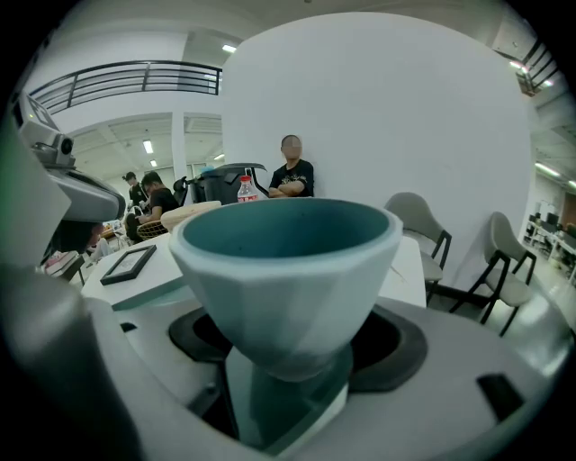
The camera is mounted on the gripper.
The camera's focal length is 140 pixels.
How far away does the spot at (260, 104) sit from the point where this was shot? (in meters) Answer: 1.404 m.
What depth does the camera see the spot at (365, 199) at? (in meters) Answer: 1.038 m.
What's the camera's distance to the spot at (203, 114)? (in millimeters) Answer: 1954 mm.
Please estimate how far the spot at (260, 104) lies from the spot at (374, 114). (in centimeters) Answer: 143.7 cm.
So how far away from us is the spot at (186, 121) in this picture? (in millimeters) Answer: 1955 mm.
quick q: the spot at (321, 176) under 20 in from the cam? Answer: No.
